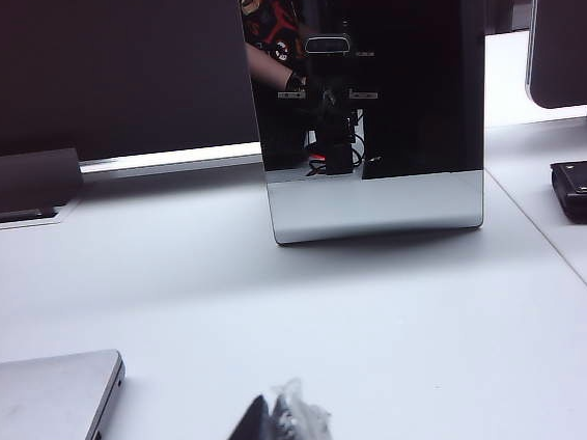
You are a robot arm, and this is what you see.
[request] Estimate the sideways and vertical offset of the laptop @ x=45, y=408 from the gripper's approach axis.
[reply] 15.5 centimeters to the left, 16.4 centimeters down
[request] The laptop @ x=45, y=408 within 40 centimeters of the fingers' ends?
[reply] yes
